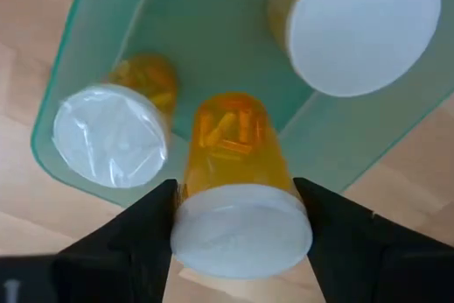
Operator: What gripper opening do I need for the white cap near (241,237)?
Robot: 39 mm.
